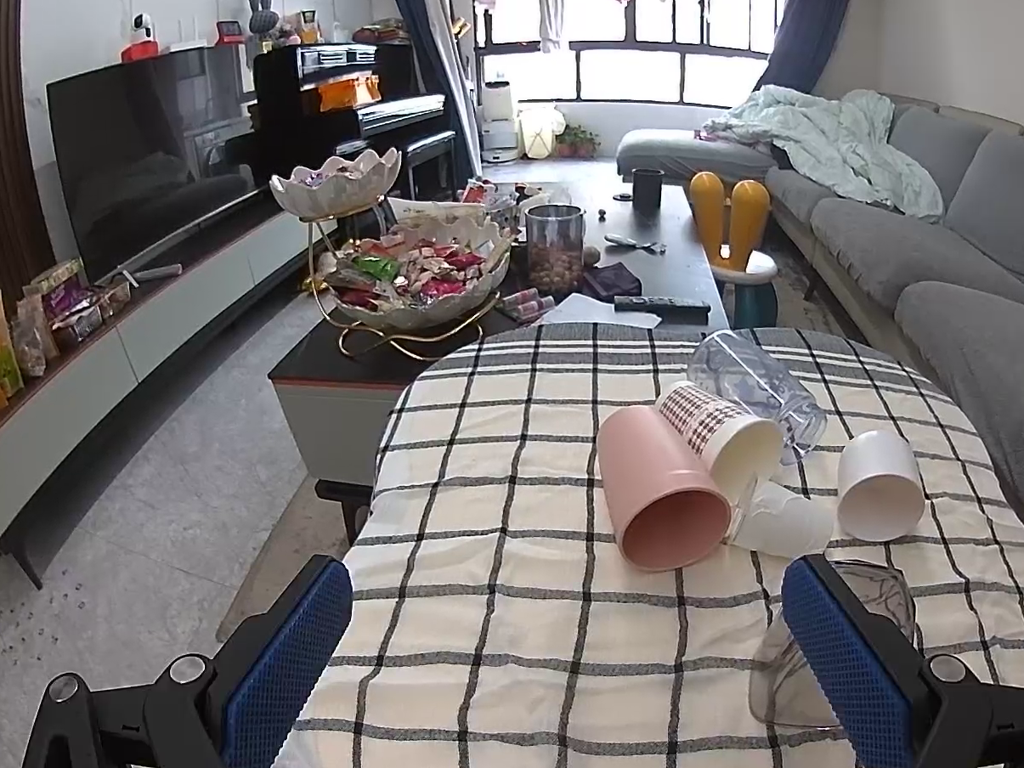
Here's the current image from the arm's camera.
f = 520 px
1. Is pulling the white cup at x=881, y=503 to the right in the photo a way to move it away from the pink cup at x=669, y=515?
yes
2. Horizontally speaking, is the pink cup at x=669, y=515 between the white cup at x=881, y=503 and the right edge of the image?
no
